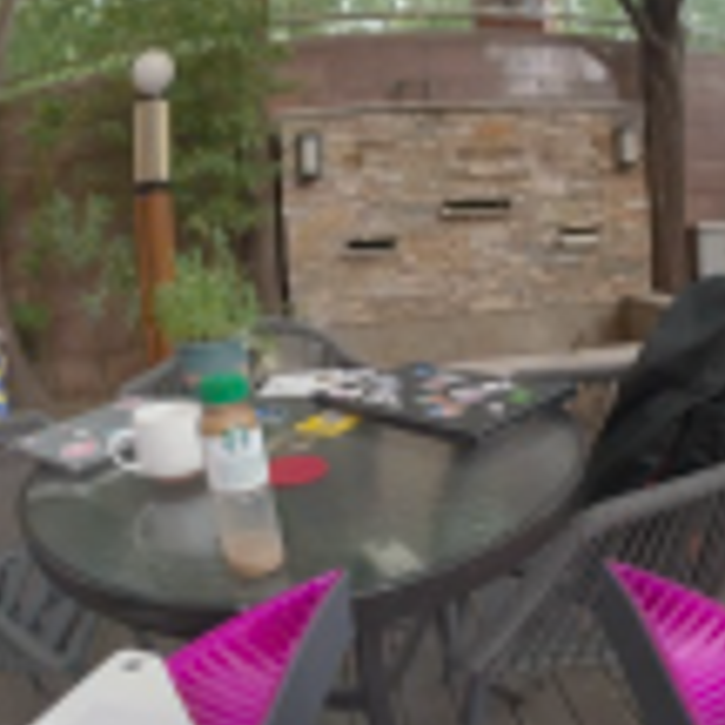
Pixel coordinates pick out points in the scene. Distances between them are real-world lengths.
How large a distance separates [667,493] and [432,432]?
307 mm

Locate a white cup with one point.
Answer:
[164,439]

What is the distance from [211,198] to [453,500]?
9.799ft

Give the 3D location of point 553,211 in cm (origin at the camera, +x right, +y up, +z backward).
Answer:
(130.9, 105.9, -384.8)

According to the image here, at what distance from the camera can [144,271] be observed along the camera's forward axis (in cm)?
286.3

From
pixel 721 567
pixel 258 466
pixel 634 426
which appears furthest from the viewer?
pixel 634 426

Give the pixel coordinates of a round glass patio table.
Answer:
(392, 493)

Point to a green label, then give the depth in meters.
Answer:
[231, 479], 0.461 meters

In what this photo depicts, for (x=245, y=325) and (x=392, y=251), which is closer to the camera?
(x=245, y=325)

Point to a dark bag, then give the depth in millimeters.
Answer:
(701, 392), 706 millimeters

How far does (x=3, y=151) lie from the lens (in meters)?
3.381

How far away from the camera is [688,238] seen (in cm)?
396.6

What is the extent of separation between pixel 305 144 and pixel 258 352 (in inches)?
114.22

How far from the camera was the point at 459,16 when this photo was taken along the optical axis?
361.9cm

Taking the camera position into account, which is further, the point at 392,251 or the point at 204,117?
the point at 392,251

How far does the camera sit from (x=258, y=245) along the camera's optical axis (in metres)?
3.540

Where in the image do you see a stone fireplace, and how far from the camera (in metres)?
[459, 204], 3.807 metres

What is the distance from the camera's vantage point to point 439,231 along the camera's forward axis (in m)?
3.841

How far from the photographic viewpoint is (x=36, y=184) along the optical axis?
3.455m

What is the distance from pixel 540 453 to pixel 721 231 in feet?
14.302

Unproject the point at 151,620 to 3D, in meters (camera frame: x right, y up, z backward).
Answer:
(-0.181, -0.208, -0.425)

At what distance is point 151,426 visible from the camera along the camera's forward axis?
65.8 cm
